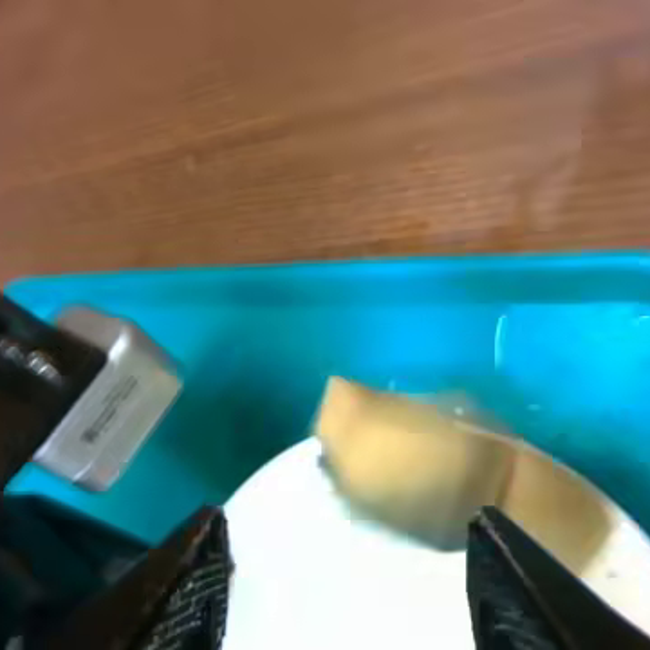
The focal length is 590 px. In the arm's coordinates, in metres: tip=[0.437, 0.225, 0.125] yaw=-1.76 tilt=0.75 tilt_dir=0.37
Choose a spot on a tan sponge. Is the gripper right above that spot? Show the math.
Tan sponge: pixel (405, 473)
Going straight down, the gripper lands at: (479, 493)
Gap right in the image ≈ -0.021 m
Gap up in the image ≈ 0.005 m
Image right, in the arm's axes = (cos(yaw), sin(yaw)) = (cos(-1.76), sin(-1.76)) = (-0.188, -0.982)
Image up, in the arm's axes = (-sin(yaw), cos(yaw)) = (0.982, -0.188)
Move = gap right × image right + gap up × image up = -0.021 × (-0.188, -0.982) + 0.005 × (0.982, -0.188) = (0.009, 0.020) m
Goal = tip + move = (0.437, 0.225) + (0.009, 0.020) = (0.446, 0.245) m
Distance to move = √(0.009² + 0.020²) = 0.022 m
Lined up (within 0.02 m)? 0.022 ≥ 0.02, so no
